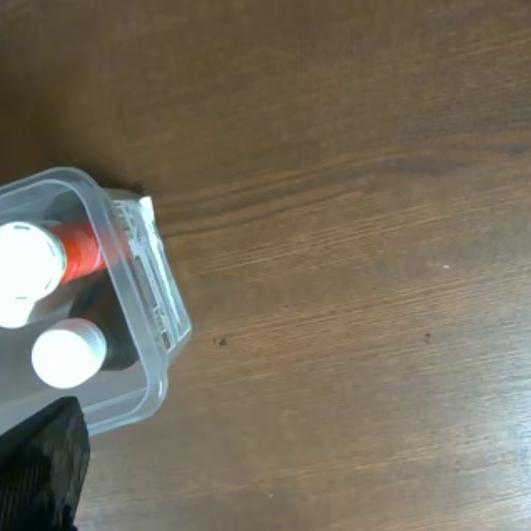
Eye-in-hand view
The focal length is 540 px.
Query: width of the white cap at (70, 344) more than 2cm? (yes/no)
Result: Yes
Query: Should the white cap at (70, 344) be slid right or left to be centred horizontally, assuming the camera doesn't move?
Result: right
